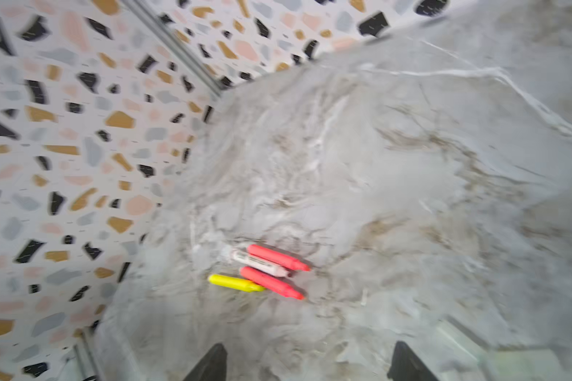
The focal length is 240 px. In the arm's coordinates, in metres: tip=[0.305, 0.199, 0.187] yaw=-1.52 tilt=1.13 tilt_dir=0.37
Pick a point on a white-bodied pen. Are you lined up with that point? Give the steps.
White-bodied pen: at (260, 262)
Going straight down, the gripper lands at: (411, 368)
Error right in the picture ≈ -0.178 m
Error up in the picture ≈ 0.127 m
Picture right, in the arm's axes = (cos(yaw), sin(yaw)) = (cos(-1.52), sin(-1.52)) = (0.051, -0.999)
Picture up, in the arm's axes = (-sin(yaw), cos(yaw)) = (0.999, 0.051)
Move = error right × picture right + error up × picture up = -0.178 × (0.051, -0.999) + 0.127 × (0.999, 0.051) = (0.118, 0.184) m
Target = tip + move = (0.305, 0.199) + (0.118, 0.184) = (0.423, 0.383) m
Length of the move = √(0.118² + 0.184²) = 0.219 m
Lined up (within 0.02 m)? 0.219 ≥ 0.02, so no
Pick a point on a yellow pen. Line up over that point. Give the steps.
Yellow pen: at (235, 282)
Going straight down, the gripper lands at: (411, 368)
Error right in the picture ≈ -0.228 m
Error up in the picture ≈ 0.110 m
Picture right, in the arm's axes = (cos(yaw), sin(yaw)) = (cos(-1.52), sin(-1.52)) = (0.051, -0.999)
Picture up, in the arm's axes = (-sin(yaw), cos(yaw)) = (0.999, 0.051)
Move = error right × picture right + error up × picture up = -0.228 × (0.051, -0.999) + 0.110 × (0.999, 0.051) = (0.098, 0.233) m
Target = tip + move = (0.305, 0.199) + (0.098, 0.233) = (0.403, 0.432) m
Length of the move = √(0.098² + 0.233²) = 0.253 m
Lined up before moving (within 0.02 m)? 0.253 ≥ 0.02, so no
